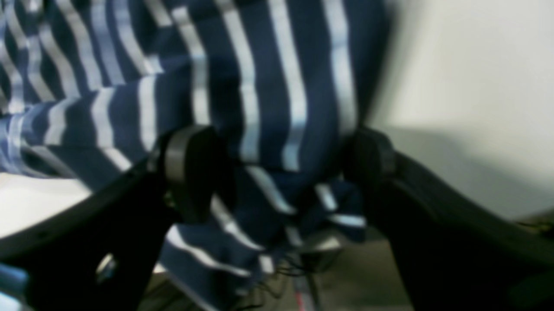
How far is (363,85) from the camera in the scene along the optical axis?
90mm

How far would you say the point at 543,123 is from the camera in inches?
3.31

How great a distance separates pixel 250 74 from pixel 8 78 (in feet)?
0.649

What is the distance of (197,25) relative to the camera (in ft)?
0.363

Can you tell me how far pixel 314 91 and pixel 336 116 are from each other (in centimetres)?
1.4

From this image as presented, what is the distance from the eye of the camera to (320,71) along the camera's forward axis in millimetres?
94

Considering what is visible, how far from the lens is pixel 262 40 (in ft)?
0.336

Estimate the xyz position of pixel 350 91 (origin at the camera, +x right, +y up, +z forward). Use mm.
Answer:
(28, 25, 91)

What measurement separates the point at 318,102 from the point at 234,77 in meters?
0.041

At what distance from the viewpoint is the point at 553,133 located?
0.083m

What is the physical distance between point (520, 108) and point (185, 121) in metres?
0.137

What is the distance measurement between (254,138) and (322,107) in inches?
1.26

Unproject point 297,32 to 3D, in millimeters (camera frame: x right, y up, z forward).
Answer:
(8, 50, 96)

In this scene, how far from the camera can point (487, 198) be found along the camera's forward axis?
9.2 cm

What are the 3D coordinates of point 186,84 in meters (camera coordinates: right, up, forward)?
(-0.043, 0.034, 0.111)

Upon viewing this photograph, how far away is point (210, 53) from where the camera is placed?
0.111 m

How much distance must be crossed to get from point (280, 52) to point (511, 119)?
0.302 feet

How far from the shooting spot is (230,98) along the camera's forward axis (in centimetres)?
10.9
